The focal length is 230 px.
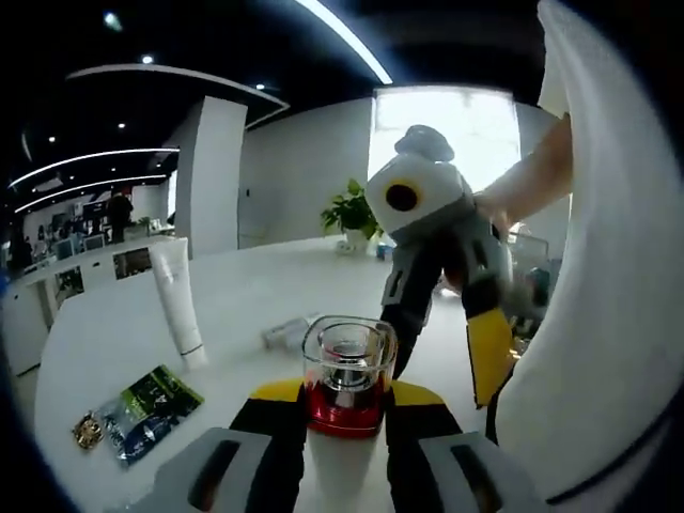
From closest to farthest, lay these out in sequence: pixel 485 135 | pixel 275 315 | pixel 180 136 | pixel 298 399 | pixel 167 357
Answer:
pixel 298 399
pixel 167 357
pixel 275 315
pixel 485 135
pixel 180 136

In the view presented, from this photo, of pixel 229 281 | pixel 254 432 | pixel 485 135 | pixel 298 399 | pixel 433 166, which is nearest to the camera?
pixel 254 432

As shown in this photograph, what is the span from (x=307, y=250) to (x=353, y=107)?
2.33 m

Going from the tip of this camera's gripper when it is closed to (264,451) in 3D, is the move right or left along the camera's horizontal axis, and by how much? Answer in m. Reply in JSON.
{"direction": "left", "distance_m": 0.024}

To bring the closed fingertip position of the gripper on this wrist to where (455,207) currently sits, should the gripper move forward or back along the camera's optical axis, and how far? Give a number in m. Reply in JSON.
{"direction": "forward", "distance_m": 0.022}

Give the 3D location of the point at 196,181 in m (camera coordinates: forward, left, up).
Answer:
(2.012, 1.790, 1.128)

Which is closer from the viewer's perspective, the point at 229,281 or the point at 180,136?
the point at 229,281

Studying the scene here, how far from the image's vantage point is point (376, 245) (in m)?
1.12

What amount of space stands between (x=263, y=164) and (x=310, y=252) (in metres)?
2.74

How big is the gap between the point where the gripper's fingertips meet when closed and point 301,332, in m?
0.25

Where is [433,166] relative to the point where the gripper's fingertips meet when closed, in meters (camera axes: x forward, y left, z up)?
(0.014, -0.062, 0.129)

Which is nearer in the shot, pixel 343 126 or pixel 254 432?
pixel 254 432

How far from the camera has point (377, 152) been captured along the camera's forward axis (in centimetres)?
232.2

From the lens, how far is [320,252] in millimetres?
1120

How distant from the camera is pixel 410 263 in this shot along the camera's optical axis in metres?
0.18

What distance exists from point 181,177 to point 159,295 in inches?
116.39

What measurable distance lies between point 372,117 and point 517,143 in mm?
1738

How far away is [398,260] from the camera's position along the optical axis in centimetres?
19.4

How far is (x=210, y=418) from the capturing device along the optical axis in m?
0.18

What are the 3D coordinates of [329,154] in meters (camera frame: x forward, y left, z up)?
(2.550, 0.251, 1.560)

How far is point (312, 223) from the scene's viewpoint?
2.85 m

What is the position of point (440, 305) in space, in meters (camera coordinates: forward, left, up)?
(0.545, -0.234, -0.070)

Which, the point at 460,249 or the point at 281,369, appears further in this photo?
the point at 281,369

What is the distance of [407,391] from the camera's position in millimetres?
93

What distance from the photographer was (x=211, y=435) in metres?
0.05

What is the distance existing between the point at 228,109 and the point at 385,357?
10.830 ft

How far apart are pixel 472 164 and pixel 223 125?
9.779ft
